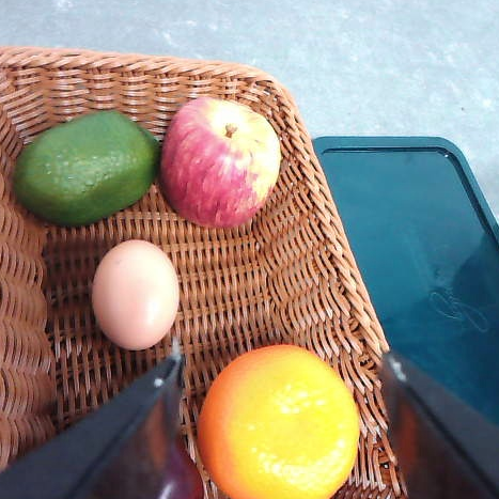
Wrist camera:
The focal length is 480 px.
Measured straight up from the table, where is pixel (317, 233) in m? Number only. 0.054
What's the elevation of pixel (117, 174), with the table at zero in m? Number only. 0.055
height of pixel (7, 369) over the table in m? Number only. 0.048
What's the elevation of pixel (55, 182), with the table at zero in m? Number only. 0.057
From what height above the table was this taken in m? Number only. 0.285
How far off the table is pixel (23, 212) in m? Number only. 0.029
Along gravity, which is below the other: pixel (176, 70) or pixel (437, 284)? pixel (437, 284)
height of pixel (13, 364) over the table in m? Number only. 0.043
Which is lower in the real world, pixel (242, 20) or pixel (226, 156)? pixel (242, 20)
